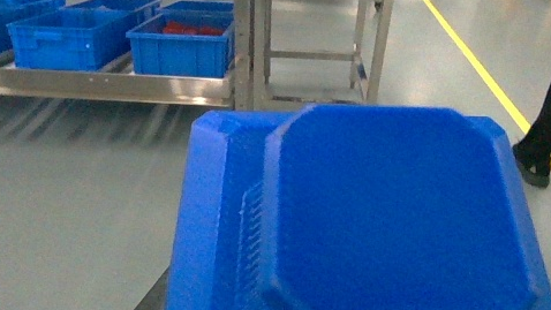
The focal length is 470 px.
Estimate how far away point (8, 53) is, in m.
1.848
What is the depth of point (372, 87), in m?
1.893
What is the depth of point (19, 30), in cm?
166.6
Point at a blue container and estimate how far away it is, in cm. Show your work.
Pixel: (160, 53)
Opposite edges: (130, 41), (231, 46)
Span in pixels = √((231 − 130)² + (46 − 41)²) = 101 px
Real span ≈ 35.7 cm
Distance = focal length × real span ÷ span in pixels = 470 × 35.7 ÷ 101 = 166.1 cm
